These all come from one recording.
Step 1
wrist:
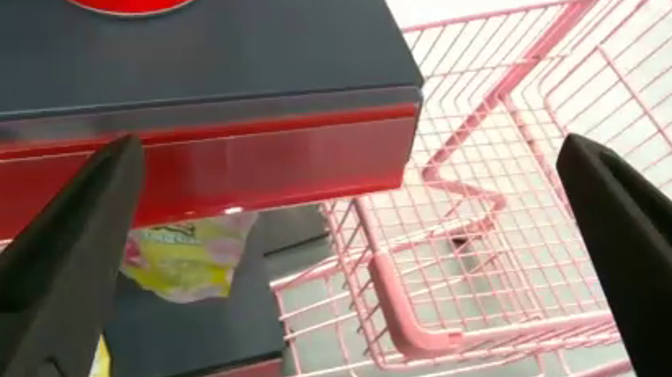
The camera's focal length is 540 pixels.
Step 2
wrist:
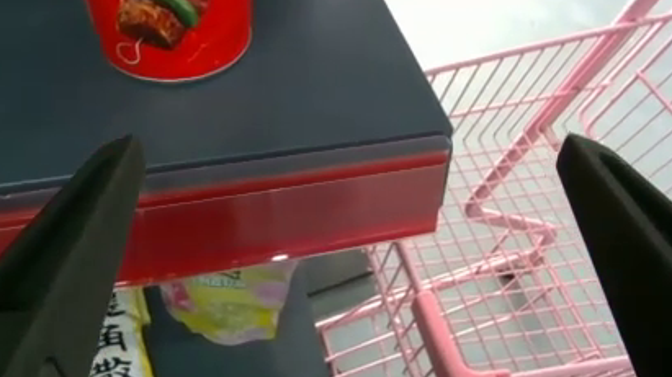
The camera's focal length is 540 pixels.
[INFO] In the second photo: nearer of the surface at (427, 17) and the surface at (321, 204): surface at (321, 204)
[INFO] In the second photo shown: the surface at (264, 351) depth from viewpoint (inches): 22.8
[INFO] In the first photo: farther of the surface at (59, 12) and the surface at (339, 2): surface at (339, 2)
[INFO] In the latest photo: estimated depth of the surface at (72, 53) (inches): 8.9
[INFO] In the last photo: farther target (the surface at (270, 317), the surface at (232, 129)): surface at (270, 317)
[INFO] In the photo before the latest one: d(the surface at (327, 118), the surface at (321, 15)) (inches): 1.9
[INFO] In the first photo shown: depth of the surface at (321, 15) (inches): 8.9
